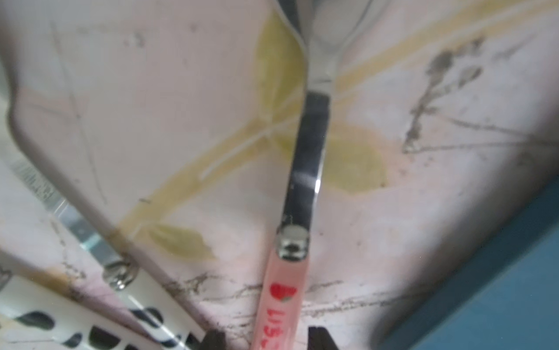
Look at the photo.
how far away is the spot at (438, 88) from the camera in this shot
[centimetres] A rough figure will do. 6
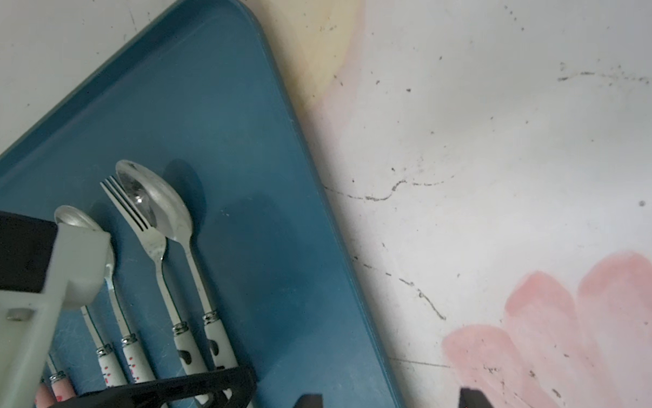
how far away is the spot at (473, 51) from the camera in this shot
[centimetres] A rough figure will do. 15
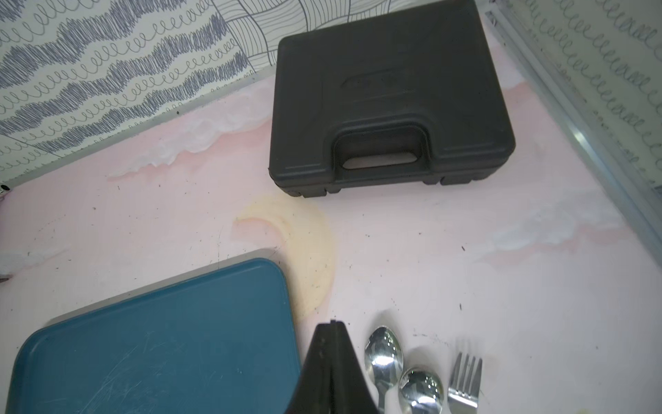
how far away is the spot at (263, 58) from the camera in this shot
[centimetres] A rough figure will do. 38
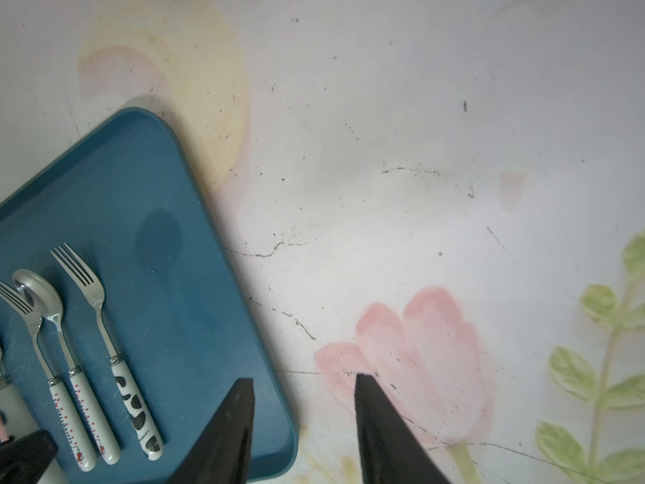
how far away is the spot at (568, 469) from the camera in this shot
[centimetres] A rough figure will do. 17
